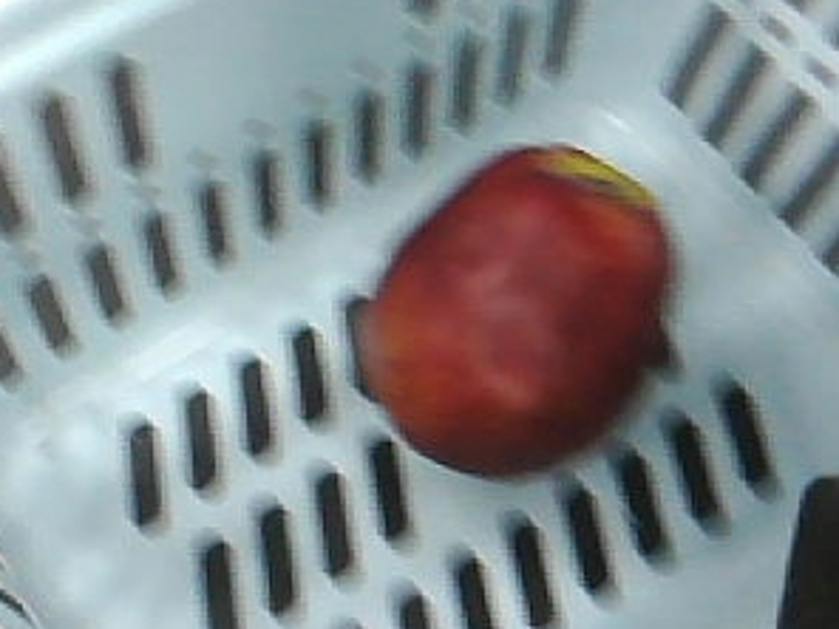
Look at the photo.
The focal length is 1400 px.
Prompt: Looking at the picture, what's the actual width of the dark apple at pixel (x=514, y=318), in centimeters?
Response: Around 6.6 cm.

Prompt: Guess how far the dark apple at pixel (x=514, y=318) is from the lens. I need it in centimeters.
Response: Around 33.0 cm.

